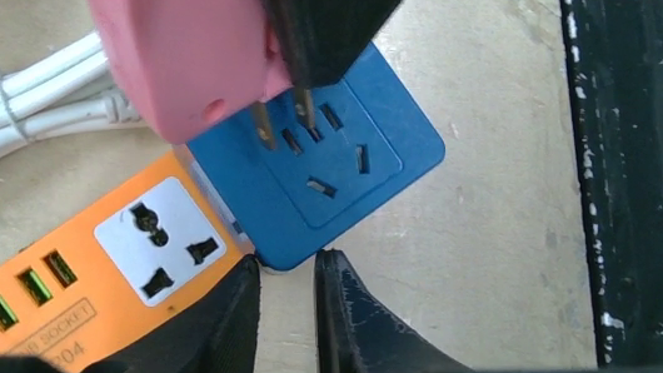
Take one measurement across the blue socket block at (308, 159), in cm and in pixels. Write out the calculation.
Physical size ≈ 5.7 cm
Endpoints: (232, 211), (408, 94)
Apparent size = √((408 - 232)² + (211 - 94)²) = 211 px
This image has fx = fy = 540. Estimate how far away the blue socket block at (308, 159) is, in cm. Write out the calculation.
Depth = focal length · physical size / apparent size = 540 · 5.7 / 211 = 14.6 cm
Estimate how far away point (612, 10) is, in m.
0.276
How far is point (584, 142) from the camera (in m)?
0.262
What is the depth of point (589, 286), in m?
0.253
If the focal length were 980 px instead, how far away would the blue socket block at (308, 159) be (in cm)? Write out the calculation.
Depth = focal length · physical size / apparent size = 980 · 5.7 / 211 = 26.5 cm
